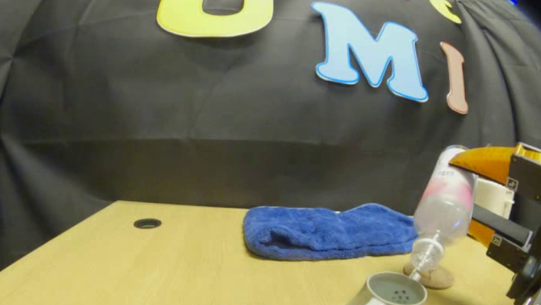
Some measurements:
Question: camera to pixel (264,43) distance pls
Answer: 61.2 centimetres

Question: camera to the blue towel seen at (328,231) distance pls
Answer: 41.3 centimetres

Question: camera to the counter seen at (109,290) distance pls
Answer: 20.5 centimetres

Question: camera to pixel (218,168) distance pls
Answer: 59.8 centimetres

Question: camera to pixel (249,258) distance pls
Answer: 35.3 centimetres

Question: camera to pixel (189,21) distance pls
Answer: 54.9 centimetres

Question: Find the real distance, not the image one, between the counter seen at (109,290) and the blue towel seen at (328,231).
Answer: 36.1 centimetres

